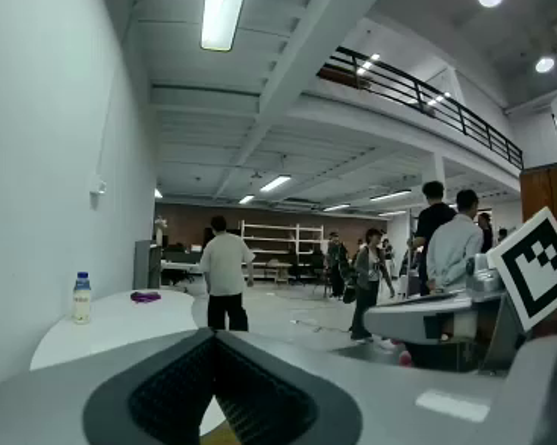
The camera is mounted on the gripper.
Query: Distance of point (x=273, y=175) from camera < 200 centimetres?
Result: no
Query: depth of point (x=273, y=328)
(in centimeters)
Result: 357 centimetres
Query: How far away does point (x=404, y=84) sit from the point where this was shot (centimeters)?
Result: 318 centimetres
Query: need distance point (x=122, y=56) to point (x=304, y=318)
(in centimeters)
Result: 451 centimetres
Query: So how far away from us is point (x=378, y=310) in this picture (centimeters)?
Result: 22 centimetres
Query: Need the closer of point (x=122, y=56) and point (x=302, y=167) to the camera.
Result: point (x=122, y=56)
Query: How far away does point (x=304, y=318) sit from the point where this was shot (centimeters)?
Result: 422 centimetres
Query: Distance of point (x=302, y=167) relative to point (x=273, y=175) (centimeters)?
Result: 63 centimetres
